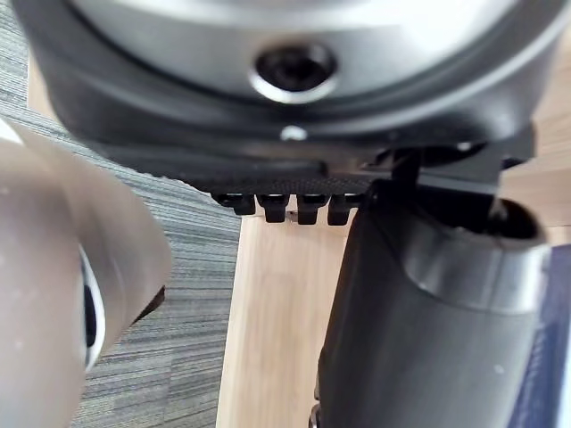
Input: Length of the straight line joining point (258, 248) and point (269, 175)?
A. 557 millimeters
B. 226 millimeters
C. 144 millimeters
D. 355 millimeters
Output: A
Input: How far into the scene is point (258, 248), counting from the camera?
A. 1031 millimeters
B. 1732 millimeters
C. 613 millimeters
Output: C
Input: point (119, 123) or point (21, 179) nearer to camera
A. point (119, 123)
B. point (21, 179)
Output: A
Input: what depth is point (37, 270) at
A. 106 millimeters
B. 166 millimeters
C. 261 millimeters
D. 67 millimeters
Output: D
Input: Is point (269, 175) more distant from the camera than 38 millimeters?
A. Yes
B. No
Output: A
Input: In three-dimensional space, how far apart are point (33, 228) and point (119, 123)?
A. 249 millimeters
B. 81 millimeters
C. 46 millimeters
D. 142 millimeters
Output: C
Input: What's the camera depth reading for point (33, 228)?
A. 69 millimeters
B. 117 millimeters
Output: A
